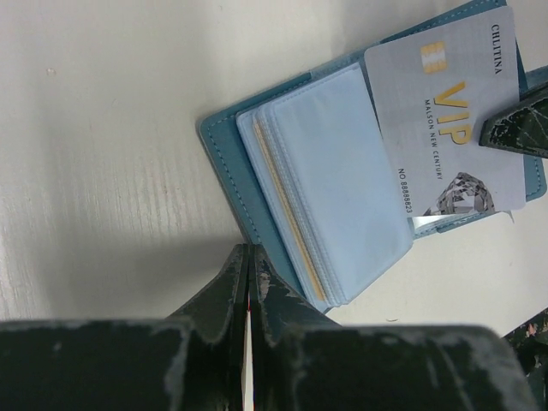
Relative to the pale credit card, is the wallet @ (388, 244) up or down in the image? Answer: down
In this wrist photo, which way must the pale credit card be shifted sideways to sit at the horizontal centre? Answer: left
